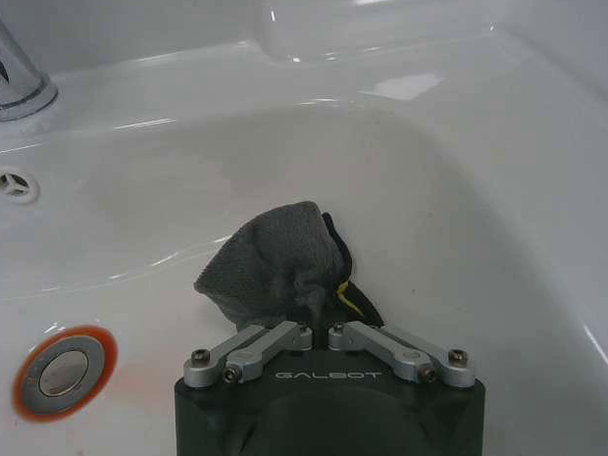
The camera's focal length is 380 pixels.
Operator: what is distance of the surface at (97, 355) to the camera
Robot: About 278 millimetres from the camera.
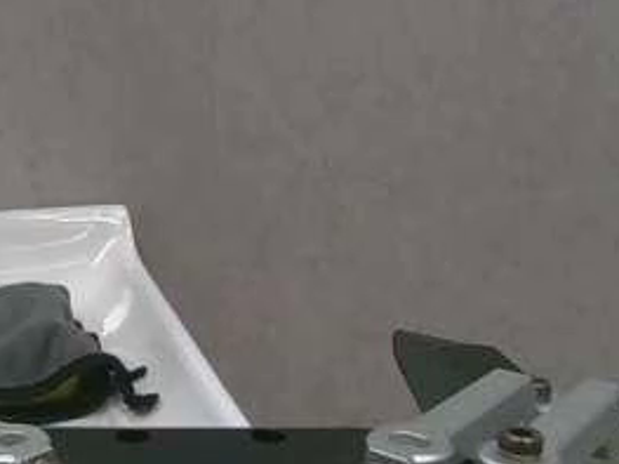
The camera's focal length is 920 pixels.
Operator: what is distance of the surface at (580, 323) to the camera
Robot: About 979 millimetres from the camera.
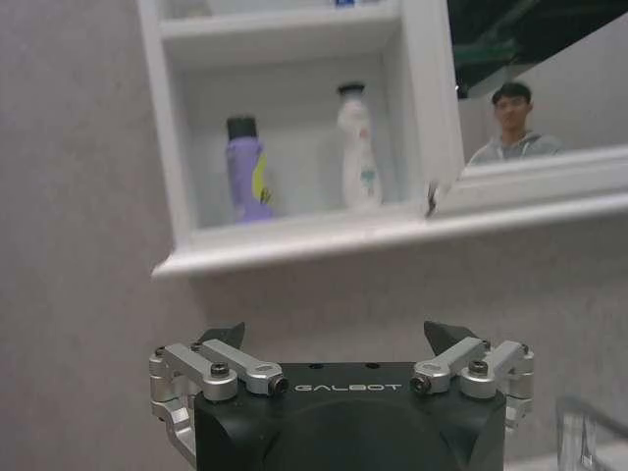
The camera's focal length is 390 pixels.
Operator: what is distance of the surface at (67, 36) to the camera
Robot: About 490 millimetres from the camera.
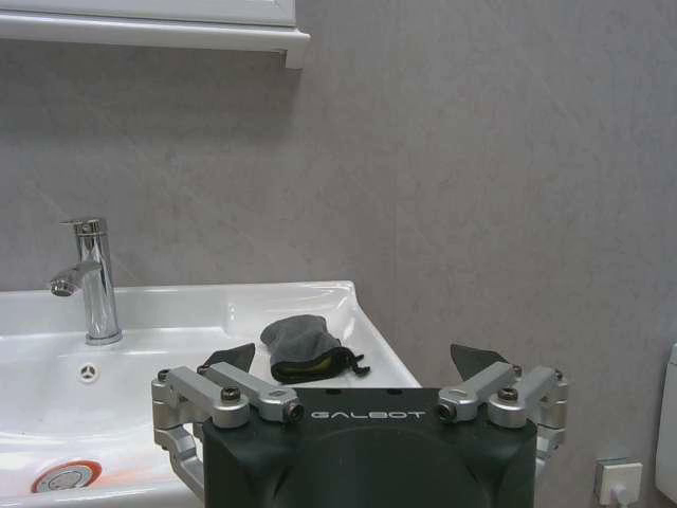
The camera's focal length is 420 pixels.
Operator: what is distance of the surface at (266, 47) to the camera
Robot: About 593 millimetres from the camera.
